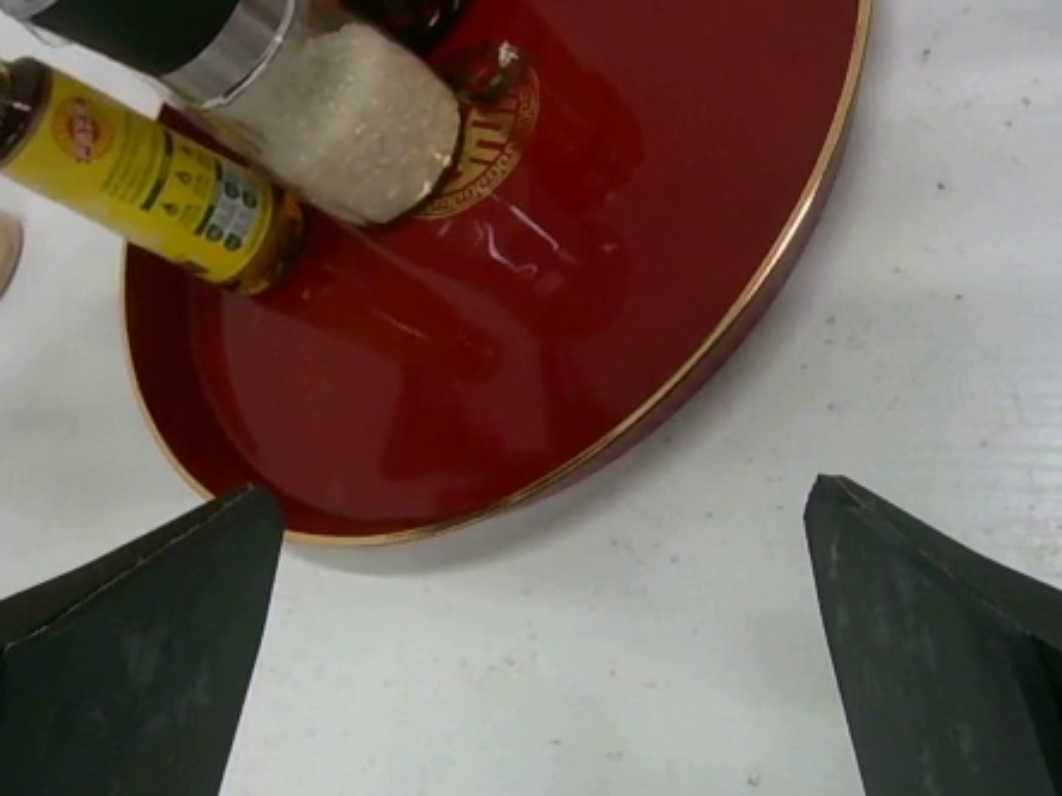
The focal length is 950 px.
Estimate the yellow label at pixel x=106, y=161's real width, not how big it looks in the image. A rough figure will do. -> 4cm.
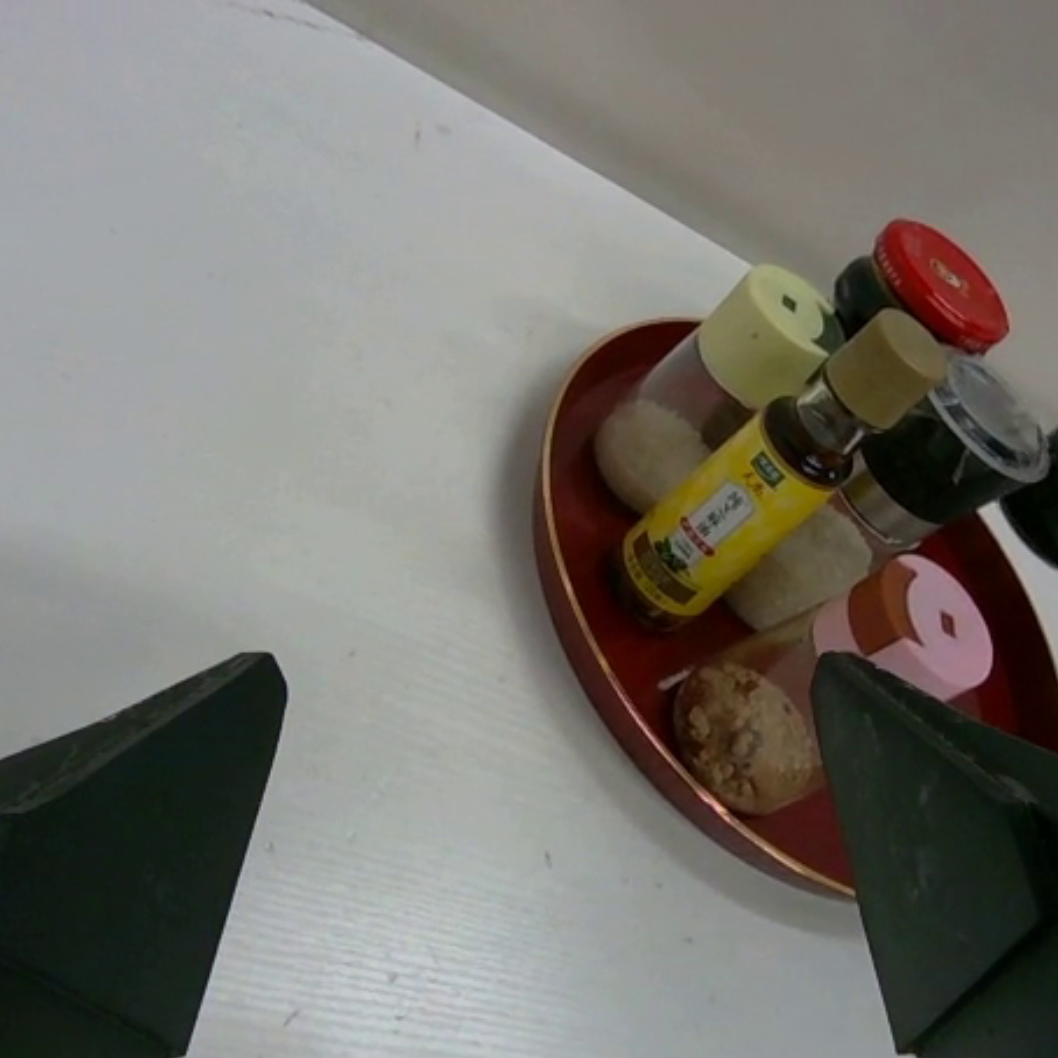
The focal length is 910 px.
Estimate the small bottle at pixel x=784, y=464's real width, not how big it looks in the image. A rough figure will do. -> 4cm.
